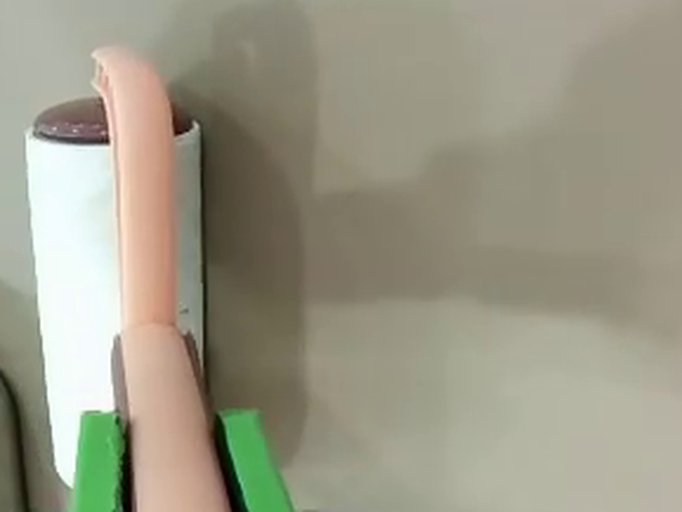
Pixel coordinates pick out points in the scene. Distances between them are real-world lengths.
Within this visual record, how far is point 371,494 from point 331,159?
88mm

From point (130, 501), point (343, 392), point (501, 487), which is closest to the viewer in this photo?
point (130, 501)

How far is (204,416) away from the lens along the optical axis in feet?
0.48

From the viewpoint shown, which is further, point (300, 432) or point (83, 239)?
point (300, 432)

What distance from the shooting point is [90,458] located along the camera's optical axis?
12.8cm

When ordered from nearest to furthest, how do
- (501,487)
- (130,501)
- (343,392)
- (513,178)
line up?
(130,501), (513,178), (501,487), (343,392)

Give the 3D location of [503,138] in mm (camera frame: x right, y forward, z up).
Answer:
(34, 175, 24)

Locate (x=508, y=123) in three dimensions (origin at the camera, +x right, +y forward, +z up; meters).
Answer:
(0.035, 0.173, 0.027)

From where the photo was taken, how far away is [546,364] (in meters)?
0.18

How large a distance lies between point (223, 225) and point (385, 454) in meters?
0.07

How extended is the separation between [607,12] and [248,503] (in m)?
0.11

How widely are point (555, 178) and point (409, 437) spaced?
3.01 inches

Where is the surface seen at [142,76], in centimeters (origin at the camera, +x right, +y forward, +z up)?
(-4.0, 17.1, 3.7)

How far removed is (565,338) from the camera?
7.01 inches

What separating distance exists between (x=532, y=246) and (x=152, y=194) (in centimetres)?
7.9

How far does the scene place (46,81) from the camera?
25.5 cm

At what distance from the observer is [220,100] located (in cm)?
21.6

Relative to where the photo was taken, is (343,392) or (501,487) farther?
(343,392)

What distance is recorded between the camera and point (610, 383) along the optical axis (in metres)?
0.17

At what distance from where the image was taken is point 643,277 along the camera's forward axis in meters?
0.17

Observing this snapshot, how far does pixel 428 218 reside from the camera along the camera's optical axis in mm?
190

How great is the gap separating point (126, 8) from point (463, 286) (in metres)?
0.12

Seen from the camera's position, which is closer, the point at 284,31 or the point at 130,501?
the point at 130,501
